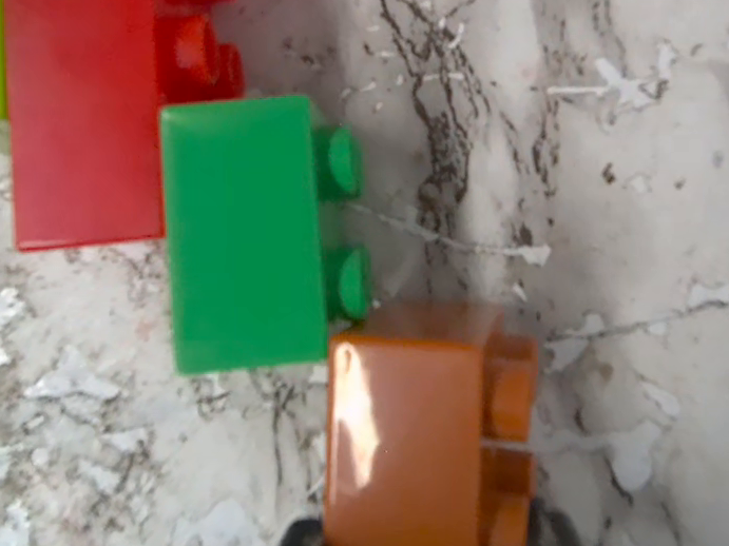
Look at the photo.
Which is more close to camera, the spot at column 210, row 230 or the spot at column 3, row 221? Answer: The spot at column 210, row 230.
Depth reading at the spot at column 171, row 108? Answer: About 8.7 centimetres.
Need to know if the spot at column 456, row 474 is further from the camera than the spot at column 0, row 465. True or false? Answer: False.
